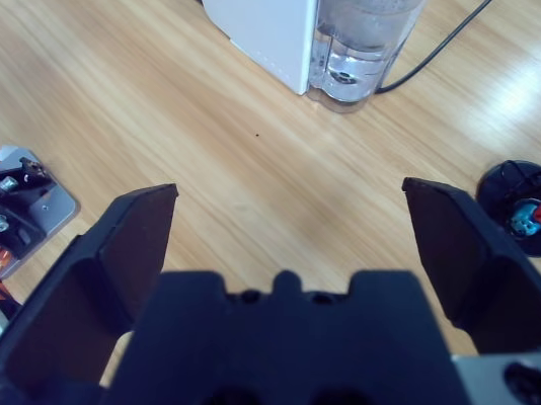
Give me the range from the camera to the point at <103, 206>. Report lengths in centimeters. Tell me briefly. In this image, the depth of the point at <103, 206> is roughly 33.9 cm.
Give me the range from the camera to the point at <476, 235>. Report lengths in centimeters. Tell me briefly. In this image, the depth of the point at <476, 235> is roughly 7.5 cm.
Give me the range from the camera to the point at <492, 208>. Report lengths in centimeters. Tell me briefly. In this image, the depth of the point at <492, 208> is roughly 31.9 cm.
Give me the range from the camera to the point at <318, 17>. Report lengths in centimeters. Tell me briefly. In this image, the depth of the point at <318, 17> is roughly 26.1 cm.
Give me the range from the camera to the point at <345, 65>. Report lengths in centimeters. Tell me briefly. In this image, the depth of the point at <345, 65> is roughly 29.1 cm.
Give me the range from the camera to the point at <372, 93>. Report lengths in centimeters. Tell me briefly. In this image, the depth of the point at <372, 93> is roughly 35.1 cm.
